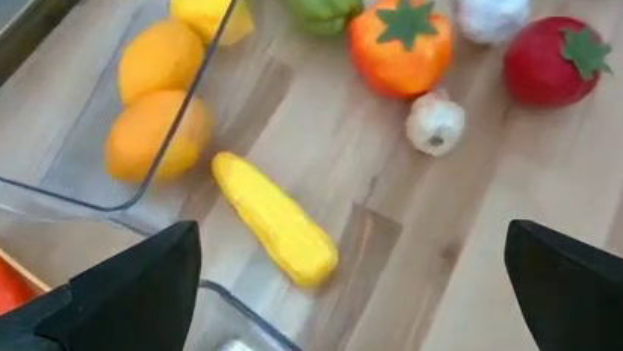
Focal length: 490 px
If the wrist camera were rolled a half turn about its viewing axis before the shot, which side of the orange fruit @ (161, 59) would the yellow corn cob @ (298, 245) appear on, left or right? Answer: left
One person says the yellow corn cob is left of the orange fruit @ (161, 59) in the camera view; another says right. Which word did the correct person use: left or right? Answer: right
